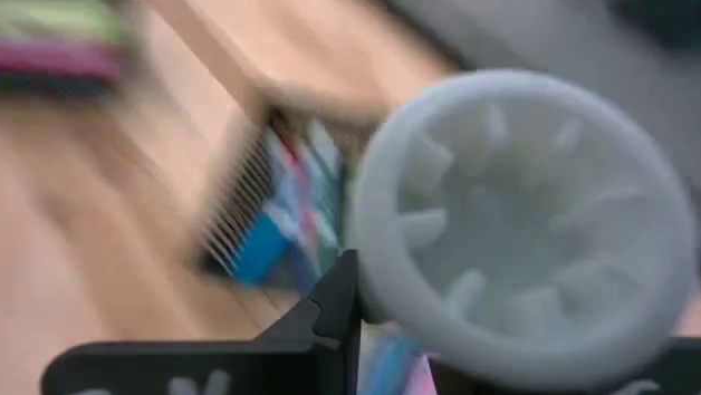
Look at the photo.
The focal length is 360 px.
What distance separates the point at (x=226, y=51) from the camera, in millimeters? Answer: 408 millimeters
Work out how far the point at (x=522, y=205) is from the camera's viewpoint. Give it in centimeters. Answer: 8.2 centimeters
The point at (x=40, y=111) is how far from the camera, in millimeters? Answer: 327 millimeters
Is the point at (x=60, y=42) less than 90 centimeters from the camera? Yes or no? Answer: yes
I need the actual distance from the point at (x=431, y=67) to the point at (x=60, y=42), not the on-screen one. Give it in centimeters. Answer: 39.6 centimeters
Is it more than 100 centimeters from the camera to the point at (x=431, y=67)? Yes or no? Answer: no
